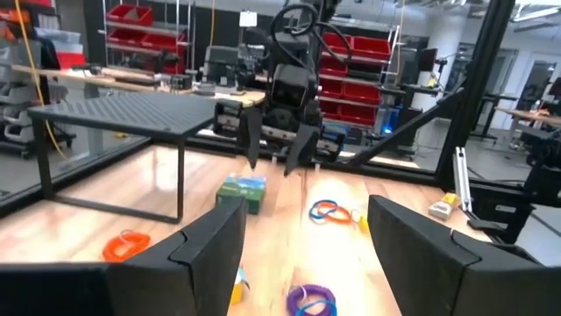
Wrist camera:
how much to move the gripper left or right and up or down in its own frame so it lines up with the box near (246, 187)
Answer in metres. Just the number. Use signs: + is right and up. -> [-0.073, -0.153]
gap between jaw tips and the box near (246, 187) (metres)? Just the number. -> 0.383
